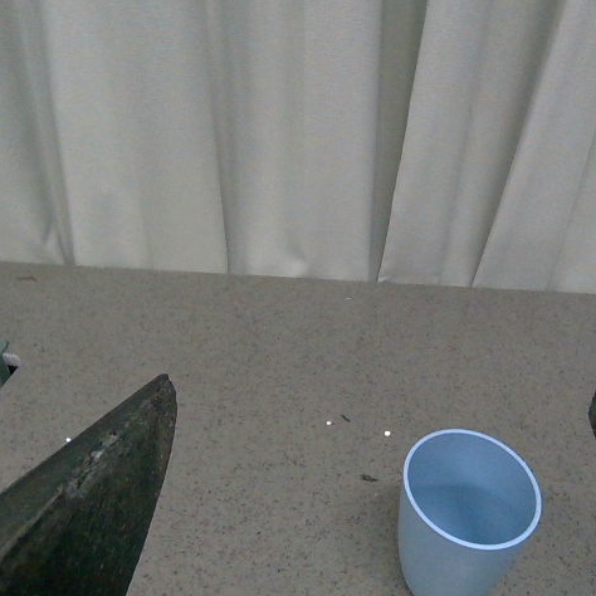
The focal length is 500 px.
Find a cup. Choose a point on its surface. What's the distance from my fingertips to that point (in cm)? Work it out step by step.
Where the fingertips would meet: at (385, 393), depth ~ 10.2 cm
Cup: at (469, 508), depth ~ 34.1 cm
Ahead = object depth - fingertip depth = 34.1 - 10.2 = 23.9 cm
Right of the fingertips ~ 8.2 cm
Down from the fingertips ~ 12.2 cm
Total distance = sqrt(ahead**2 + right**2 + down**2) = sqrt(23.9**2 + 8.2**2 + 12.2**2) = 28.1 cm
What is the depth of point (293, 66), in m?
0.523
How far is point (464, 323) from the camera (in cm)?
59.6
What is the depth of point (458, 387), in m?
0.501
